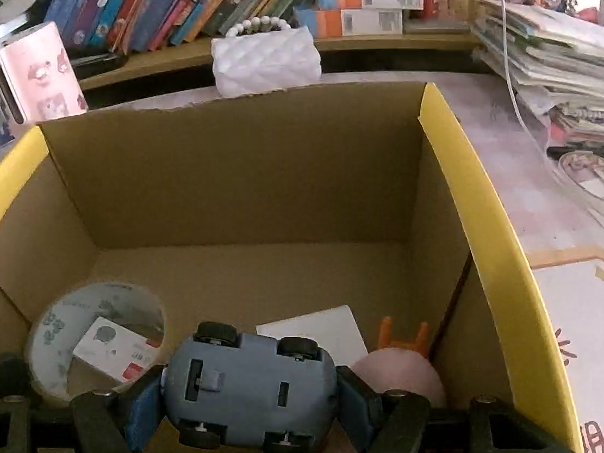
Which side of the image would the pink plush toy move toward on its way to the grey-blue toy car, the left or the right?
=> Left
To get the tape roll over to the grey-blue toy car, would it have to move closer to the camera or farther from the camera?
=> Closer
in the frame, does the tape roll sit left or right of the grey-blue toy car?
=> Left
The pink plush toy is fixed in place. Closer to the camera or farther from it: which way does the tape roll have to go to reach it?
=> Closer
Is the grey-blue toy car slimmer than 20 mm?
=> No
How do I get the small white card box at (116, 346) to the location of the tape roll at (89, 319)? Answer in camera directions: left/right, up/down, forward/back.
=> 22 mm left / 14 mm up / 13 mm forward
